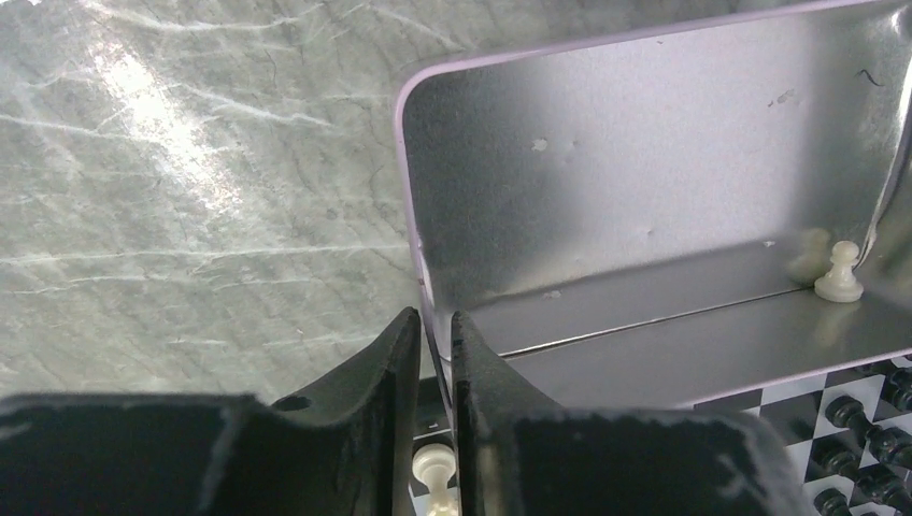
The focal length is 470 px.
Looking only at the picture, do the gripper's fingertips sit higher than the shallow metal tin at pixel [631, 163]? No
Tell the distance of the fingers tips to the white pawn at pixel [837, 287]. 17.2 cm
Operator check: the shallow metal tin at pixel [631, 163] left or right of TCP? Right
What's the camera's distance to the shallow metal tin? 16.6 cm
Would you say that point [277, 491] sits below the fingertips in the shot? Yes
